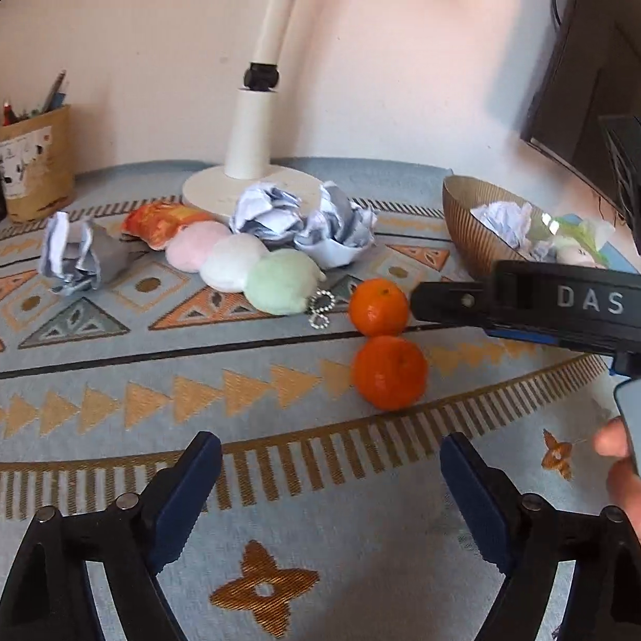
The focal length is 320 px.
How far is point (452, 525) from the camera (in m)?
0.133
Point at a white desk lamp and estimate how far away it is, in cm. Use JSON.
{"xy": [214, 189], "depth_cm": 27.1}
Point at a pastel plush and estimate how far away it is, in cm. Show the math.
Location: (284, 279)
Edges: (256, 265), (308, 299)
Apparent span = √((308 − 256)² + (299 − 265)²) = 62 px
True span ≈ 3.8 cm
Distance from the camera = focal length × true span ÷ apparent span = 320 × 3.8 ÷ 62 = 19.6 cm
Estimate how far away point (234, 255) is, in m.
0.187
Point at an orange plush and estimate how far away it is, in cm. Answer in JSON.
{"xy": [153, 222], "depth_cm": 20.1}
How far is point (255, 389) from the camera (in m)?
0.162
